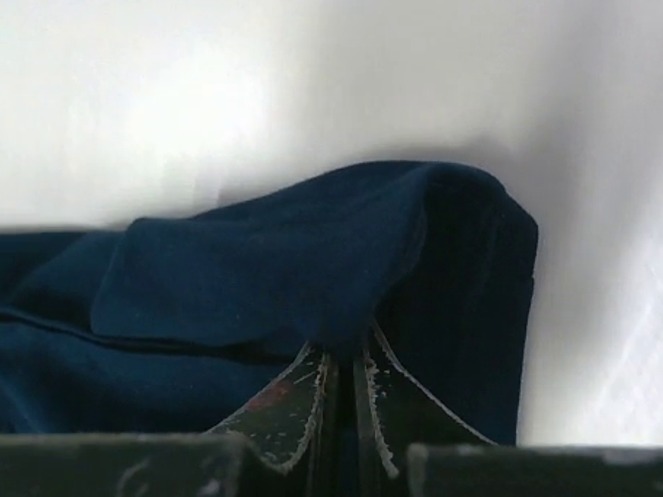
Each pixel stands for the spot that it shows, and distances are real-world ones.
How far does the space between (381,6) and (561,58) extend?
46 millimetres

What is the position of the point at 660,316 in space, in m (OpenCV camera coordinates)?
(0.082, 0.017, 0.136)

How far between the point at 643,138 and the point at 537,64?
0.03 metres

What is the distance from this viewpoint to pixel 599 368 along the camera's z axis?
14.5 centimetres

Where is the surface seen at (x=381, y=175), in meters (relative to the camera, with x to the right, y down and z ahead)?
(0.013, -0.019, 0.150)

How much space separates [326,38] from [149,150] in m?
0.07

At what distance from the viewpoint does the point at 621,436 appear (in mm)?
148

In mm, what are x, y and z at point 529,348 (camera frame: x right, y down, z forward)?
(54, 27, 152)

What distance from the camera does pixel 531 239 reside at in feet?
0.46

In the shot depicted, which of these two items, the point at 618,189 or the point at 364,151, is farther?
the point at 364,151

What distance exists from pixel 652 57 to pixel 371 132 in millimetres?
69

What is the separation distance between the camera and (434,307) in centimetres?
14.8

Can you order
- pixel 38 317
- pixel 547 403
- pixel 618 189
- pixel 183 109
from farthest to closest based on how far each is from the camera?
pixel 38 317, pixel 183 109, pixel 547 403, pixel 618 189

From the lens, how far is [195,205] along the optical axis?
0.18 meters

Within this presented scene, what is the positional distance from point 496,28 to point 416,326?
7.6 centimetres

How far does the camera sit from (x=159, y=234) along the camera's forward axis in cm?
17.4

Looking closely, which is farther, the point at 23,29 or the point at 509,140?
the point at 23,29

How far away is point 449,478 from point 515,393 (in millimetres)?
128

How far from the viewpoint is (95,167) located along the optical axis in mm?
194

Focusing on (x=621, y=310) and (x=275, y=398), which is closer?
(x=275, y=398)

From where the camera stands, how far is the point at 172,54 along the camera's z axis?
171 mm

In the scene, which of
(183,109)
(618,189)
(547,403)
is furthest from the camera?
(183,109)

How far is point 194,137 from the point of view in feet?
0.57
